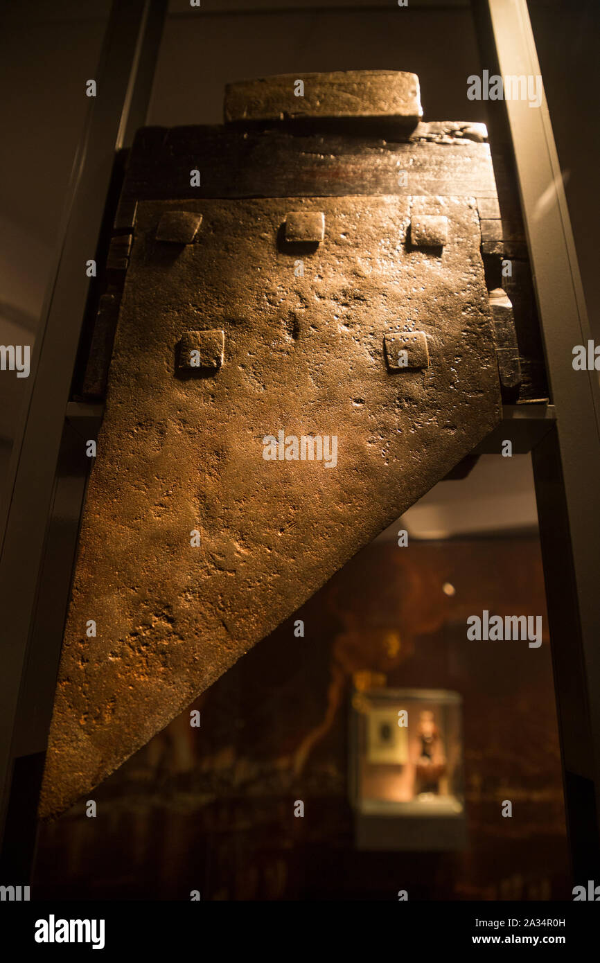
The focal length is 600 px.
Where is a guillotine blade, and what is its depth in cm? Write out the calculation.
Location: (256, 436)
Endpoints: (39, 807), (405, 200)
Span in pixels = sqrt((405 - 39)**2 + (807 - 200)**2) = 709 px
Actual span ~ 54.0 cm
Distance from the camera = focal length * actual span / span in pixels = 600 * 54.0 / 709 = 45.7 cm
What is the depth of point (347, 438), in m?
0.453
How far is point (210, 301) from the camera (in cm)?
49.6
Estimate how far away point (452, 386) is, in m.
0.469
